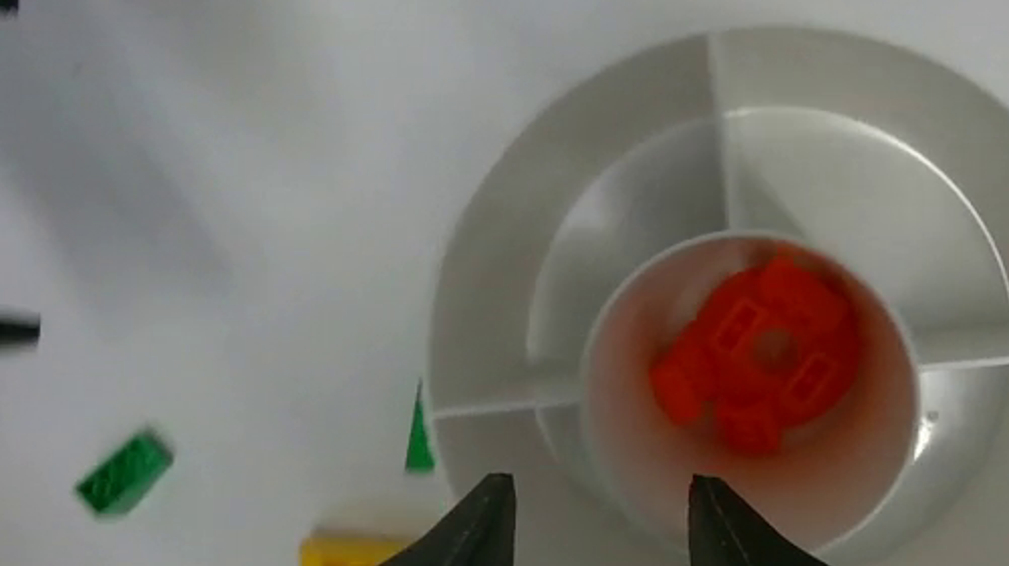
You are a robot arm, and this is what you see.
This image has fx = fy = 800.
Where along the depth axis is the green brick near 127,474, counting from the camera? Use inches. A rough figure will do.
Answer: 12
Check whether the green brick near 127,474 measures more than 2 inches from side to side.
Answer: Nope
